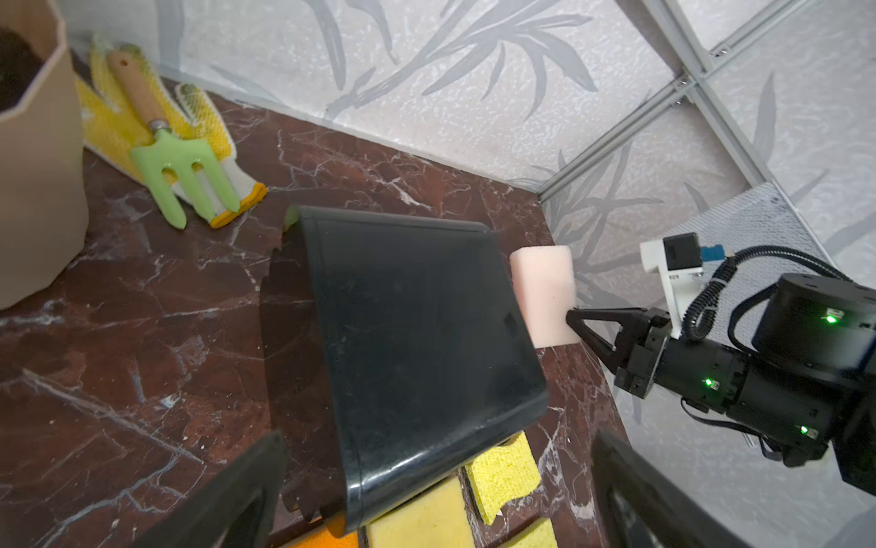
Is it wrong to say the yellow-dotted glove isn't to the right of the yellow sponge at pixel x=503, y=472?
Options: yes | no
no
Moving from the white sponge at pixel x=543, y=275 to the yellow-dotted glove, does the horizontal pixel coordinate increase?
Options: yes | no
no
